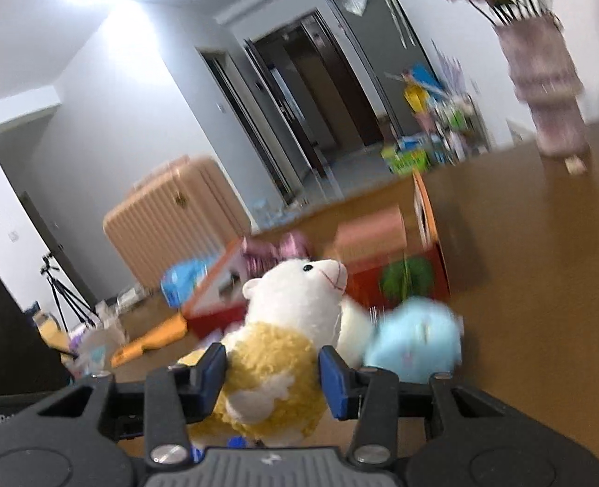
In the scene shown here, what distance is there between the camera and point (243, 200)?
303.4cm

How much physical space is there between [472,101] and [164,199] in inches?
72.64

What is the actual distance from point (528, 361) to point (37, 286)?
3074mm

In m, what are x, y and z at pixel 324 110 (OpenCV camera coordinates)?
(0.359, -1.842, 4.531)

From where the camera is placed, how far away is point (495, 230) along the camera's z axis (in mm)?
386

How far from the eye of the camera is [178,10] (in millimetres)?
3072

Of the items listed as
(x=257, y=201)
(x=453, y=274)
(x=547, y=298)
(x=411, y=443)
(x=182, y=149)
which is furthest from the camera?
(x=257, y=201)

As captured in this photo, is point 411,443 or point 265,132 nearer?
point 411,443

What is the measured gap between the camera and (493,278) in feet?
1.04

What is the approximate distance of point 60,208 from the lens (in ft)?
11.39

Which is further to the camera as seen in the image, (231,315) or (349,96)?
(349,96)

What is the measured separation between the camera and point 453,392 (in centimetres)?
7.6

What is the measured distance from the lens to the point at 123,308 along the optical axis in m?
0.84

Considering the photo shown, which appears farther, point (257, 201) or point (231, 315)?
point (257, 201)

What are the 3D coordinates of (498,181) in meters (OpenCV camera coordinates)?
(0.323, -0.106, 0.489)

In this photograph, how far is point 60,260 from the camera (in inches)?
144.52

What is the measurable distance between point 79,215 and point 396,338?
4.16m

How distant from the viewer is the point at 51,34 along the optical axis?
1985 millimetres

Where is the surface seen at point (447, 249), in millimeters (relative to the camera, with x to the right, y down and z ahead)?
(185, 5, 403)

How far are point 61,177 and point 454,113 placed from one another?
154.16 inches

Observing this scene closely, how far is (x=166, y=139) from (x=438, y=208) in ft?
9.46

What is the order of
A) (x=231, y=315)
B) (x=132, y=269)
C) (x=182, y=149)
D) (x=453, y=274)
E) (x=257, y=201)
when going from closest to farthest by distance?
(x=453, y=274) < (x=231, y=315) < (x=132, y=269) < (x=182, y=149) < (x=257, y=201)

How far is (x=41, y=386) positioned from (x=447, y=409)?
70.9 centimetres
